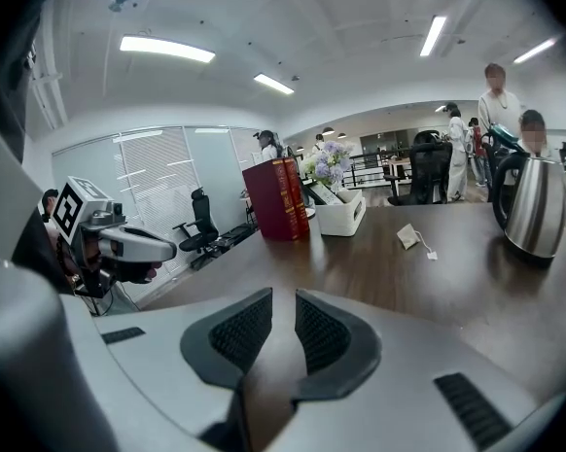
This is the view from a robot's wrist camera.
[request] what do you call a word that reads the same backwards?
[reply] a palindrome
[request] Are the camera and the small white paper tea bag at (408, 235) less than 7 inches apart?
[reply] no
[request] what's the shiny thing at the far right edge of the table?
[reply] It's a silver metal kettle with a black handle.
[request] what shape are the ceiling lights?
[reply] They're long, thin rectangles.
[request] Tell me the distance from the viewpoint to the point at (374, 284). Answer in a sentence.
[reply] Along the camera's viewing axis, the point at (374, 284) is 9.4 inches out.
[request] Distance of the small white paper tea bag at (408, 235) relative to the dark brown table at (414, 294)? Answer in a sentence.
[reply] A straight line from the dark brown table at (414, 294) to the small white paper tea bag at (408, 235) would be 6.7 inches long.
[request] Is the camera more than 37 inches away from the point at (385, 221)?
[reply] no
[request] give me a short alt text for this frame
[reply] Wrist-camera view of an open gripper at a brown table in a busy office, with people in the background.
